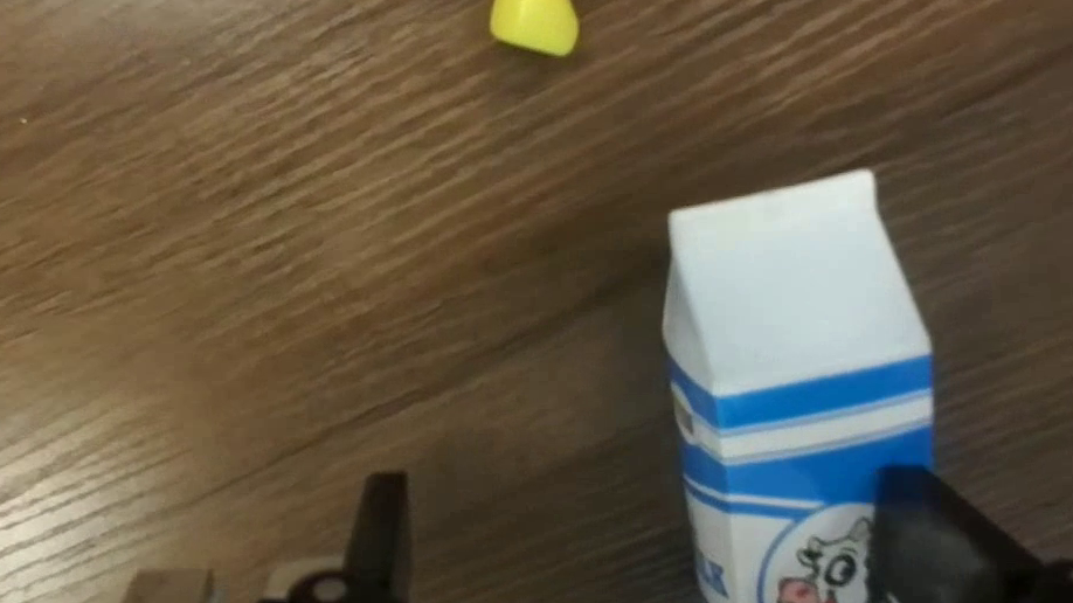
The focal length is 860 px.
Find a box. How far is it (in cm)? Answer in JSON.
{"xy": [814, 443], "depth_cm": 15.0}
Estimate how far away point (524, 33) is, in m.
0.155
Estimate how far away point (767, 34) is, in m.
0.164
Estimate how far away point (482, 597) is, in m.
0.216
